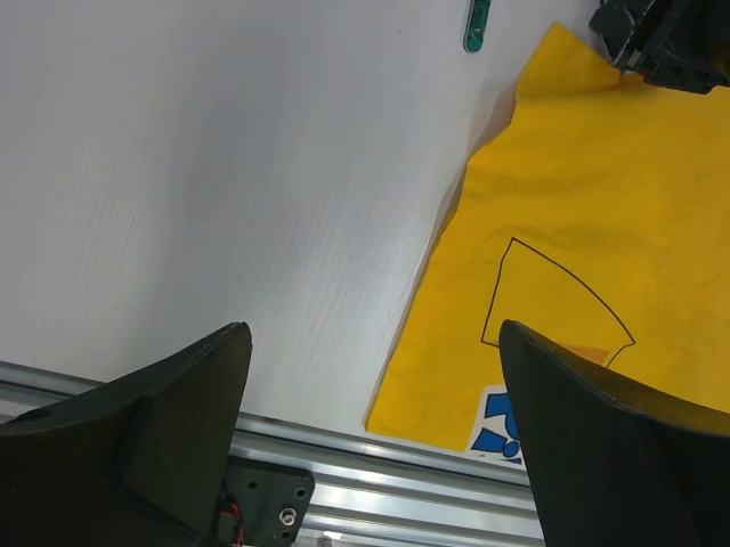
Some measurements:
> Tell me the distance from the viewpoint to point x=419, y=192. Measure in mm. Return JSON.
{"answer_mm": 334}
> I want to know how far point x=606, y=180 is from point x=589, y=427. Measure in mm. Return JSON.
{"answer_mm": 336}
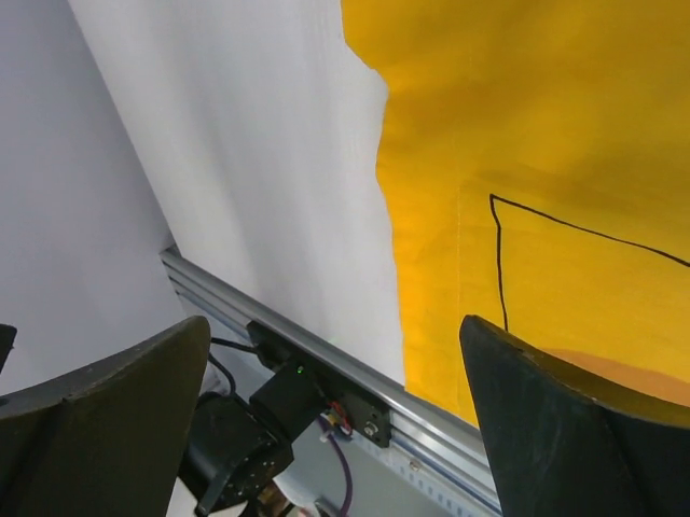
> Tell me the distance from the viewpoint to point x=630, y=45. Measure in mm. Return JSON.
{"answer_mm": 128}
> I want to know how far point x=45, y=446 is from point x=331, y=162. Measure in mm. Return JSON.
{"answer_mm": 209}
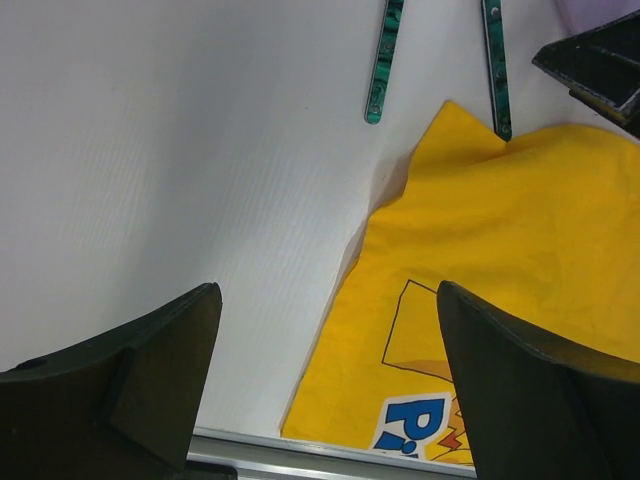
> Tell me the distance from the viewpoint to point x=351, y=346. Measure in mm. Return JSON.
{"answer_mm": 368}
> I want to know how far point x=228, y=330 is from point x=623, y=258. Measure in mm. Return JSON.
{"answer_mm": 407}
